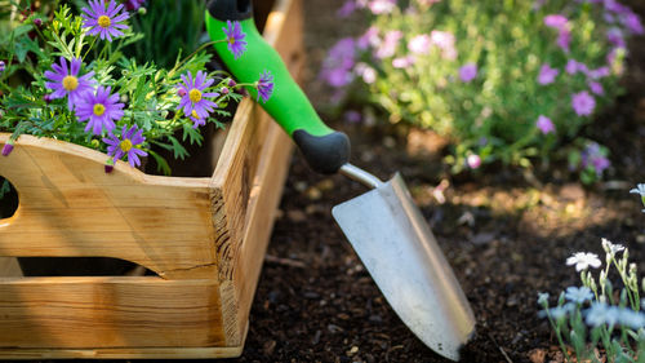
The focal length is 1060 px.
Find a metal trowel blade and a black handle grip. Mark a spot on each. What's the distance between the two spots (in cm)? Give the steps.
Metal trowel blade: pixel (408, 265), depth: about 87.6 cm
Black handle grip: pixel (324, 150), depth: about 87.5 cm
Offset across the image: about 11.7 cm
Depth offset = 87.6 - 87.5 = 0.1 cm
Straight-line distance = sqrt(offset across the image^2 + depth offset^2) = sqrt(11.7^2 + 0.1^2) = 11.7 cm
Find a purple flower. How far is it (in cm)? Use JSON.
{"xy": [69, 82], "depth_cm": 72.9}
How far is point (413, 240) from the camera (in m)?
0.887
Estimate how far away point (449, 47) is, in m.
1.146
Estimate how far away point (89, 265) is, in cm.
90.0
